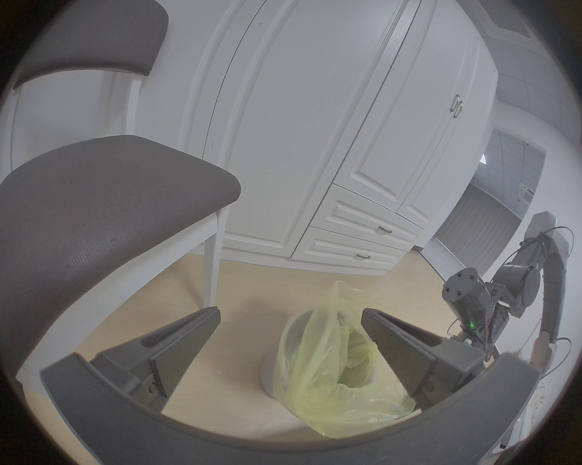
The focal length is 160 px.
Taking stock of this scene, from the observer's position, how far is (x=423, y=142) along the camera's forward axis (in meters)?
0.45

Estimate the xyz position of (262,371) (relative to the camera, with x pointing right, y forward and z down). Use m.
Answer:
(-0.078, 0.345, 0.384)

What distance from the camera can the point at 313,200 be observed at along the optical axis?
0.53 metres

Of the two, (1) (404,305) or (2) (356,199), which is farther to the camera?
(1) (404,305)

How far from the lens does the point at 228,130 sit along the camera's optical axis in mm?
347

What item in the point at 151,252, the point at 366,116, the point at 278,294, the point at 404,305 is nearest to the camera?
the point at 151,252

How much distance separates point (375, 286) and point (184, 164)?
1102mm

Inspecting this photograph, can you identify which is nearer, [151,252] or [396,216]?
[151,252]

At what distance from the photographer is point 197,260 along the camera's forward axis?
57.3 centimetres

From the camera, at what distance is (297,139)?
39.8 centimetres

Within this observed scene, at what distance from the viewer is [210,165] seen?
228mm

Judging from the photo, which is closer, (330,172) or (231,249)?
(330,172)

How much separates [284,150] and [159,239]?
398 millimetres

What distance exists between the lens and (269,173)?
446 mm

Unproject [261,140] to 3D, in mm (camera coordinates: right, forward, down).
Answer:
(-80, 384, -250)

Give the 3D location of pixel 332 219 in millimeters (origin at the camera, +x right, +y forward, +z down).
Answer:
(160, 599, -54)

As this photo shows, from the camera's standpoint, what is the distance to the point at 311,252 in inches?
27.51

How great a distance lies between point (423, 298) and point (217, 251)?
1546mm

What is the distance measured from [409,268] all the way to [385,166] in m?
1.39

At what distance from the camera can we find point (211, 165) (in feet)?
0.75

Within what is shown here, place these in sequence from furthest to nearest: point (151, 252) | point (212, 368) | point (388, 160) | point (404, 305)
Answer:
point (404, 305), point (388, 160), point (212, 368), point (151, 252)

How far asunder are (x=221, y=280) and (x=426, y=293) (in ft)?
5.43

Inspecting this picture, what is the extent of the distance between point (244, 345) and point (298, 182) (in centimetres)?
53.3
